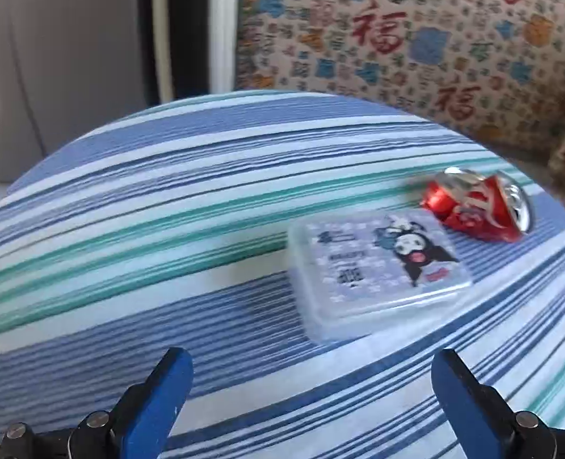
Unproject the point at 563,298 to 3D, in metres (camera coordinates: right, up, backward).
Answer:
(0.196, -0.042, -0.159)

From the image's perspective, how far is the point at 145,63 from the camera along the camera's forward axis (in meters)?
0.54

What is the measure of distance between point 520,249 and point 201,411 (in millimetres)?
224

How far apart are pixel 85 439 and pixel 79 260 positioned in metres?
0.11

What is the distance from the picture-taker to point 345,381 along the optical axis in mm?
123

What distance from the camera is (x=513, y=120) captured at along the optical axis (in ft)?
2.02

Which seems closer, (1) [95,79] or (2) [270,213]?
(2) [270,213]

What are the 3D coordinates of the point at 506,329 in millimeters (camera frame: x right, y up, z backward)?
(124, -53, -141)

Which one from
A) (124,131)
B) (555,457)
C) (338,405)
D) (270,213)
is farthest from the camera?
(124,131)

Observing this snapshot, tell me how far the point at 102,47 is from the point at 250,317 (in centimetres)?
65.5

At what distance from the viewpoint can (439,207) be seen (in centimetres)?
19.5

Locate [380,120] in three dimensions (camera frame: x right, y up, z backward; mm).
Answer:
(87, 101, -273)

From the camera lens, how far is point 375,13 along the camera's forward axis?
1.630ft

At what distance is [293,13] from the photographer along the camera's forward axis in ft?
1.68

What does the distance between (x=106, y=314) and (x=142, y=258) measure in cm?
3.4

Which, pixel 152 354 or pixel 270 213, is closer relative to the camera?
pixel 152 354

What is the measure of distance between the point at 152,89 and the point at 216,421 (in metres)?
0.65

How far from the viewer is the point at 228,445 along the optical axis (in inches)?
4.00

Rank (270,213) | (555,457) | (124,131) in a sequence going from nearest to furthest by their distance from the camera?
(555,457)
(270,213)
(124,131)

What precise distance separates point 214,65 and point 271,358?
577mm

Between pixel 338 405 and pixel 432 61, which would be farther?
pixel 432 61

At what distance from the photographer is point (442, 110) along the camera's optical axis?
2.090 feet

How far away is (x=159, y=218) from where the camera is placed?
0.564 ft
